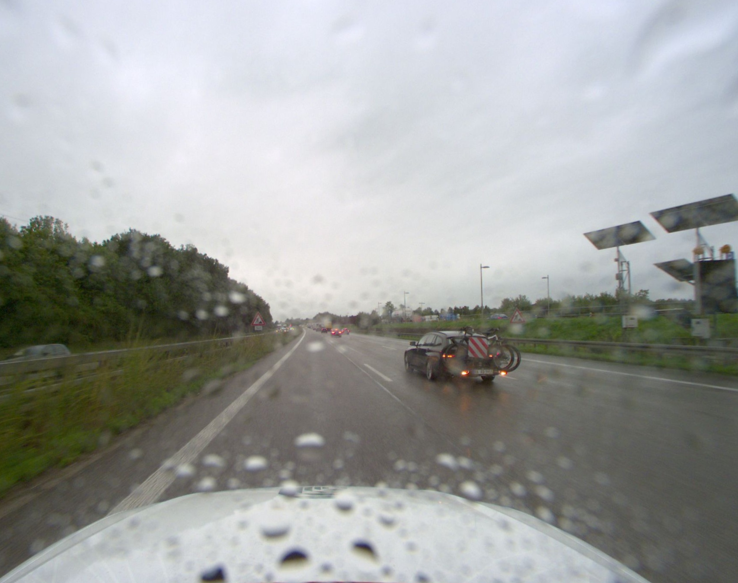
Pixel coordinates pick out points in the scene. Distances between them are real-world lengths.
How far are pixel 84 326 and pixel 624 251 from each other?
51.6 m

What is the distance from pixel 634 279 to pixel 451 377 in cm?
1701

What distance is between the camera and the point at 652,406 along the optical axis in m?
8.57

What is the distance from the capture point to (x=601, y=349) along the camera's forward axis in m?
22.0

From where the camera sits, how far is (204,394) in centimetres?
967

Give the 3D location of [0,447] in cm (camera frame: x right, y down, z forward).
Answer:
(-396, 164, 383)

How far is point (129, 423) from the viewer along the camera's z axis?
5.98 m

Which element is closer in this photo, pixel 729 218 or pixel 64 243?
pixel 729 218

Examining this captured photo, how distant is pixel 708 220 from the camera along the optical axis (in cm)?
1948

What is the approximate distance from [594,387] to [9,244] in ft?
171

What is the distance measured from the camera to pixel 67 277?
153 feet

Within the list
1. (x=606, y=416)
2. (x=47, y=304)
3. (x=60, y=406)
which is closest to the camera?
(x=60, y=406)

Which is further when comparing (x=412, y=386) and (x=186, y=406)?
(x=412, y=386)

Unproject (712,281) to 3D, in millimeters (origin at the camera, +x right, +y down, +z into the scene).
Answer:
(12873, -233, 18405)

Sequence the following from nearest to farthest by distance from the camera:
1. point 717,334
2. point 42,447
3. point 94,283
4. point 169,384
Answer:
point 42,447 < point 169,384 < point 717,334 < point 94,283

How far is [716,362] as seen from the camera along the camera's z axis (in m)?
15.8

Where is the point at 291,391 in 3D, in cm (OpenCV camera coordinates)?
(-196, 243, 990)

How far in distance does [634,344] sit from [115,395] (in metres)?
19.8

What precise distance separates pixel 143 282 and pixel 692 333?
67.0 m

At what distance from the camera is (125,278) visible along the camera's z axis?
195ft

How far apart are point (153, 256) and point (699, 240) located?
7209 centimetres

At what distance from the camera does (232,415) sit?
705 centimetres

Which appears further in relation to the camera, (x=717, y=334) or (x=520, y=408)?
(x=717, y=334)
